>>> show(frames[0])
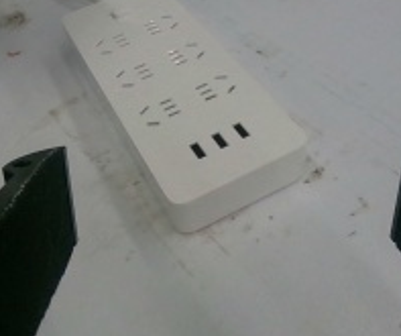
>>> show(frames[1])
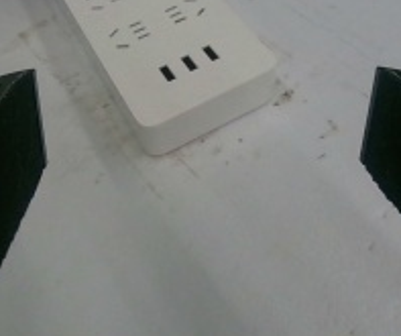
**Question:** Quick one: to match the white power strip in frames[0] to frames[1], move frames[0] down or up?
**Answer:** up

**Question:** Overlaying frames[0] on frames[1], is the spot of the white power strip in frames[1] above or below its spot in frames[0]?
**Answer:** above

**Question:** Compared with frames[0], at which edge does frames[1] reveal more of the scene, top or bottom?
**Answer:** bottom

